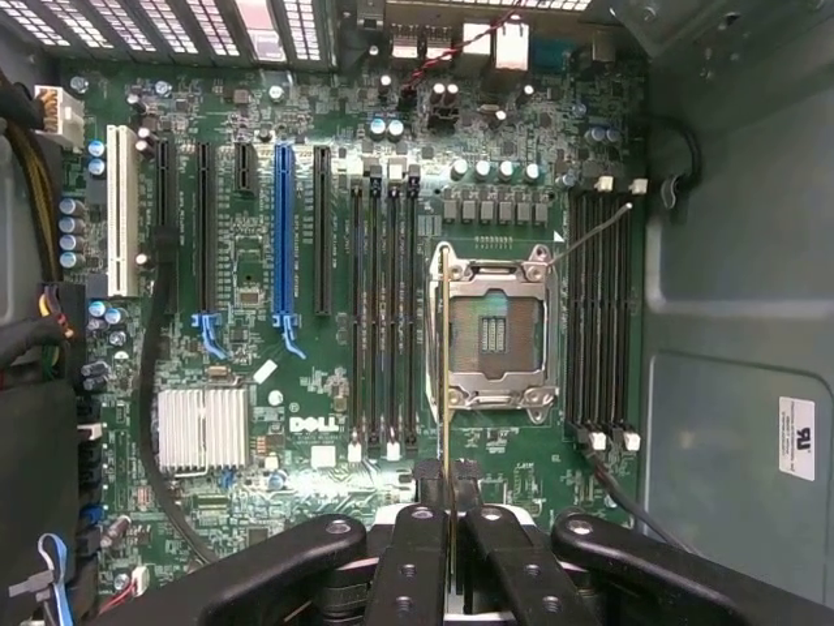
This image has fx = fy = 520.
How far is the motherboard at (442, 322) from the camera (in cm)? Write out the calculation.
Physical span ≈ 29.9 cm
Endpoints: (87, 328), (634, 320)
Span in pixels = √((634 - 87)² + (328 - 320)²) = 547 px
Depth = focal length × physical span / span in pixels = 520 × 29.9 / 547 = 28.4 cm
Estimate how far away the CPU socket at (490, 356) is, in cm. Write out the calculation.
Physical span ≈ 8.5 cm
Endpoints: (489, 410), (493, 260)
Span in pixels = √((493 - 489)² + (410 - 260)²) = 150 px
Depth = focal length × physical span / span in pixels = 520 × 8.5 / 150 = 29.5 cm
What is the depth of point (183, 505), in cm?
27.9
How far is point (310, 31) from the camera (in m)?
0.238
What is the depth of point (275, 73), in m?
0.277
